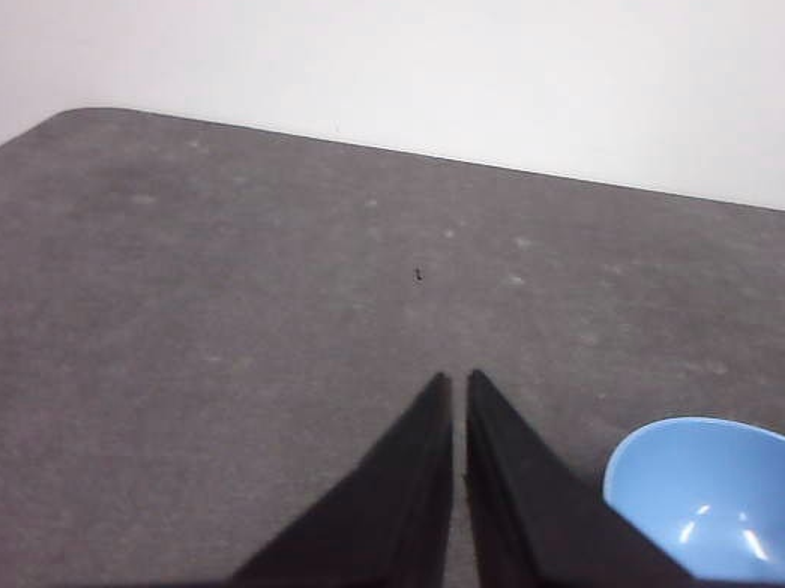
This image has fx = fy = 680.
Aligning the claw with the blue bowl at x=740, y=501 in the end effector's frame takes 12.5 cm right and 15.1 cm down.
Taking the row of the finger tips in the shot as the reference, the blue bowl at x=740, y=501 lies below it.
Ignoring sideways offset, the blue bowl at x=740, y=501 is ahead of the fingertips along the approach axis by 14.0 cm.
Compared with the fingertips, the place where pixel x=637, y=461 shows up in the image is lower.
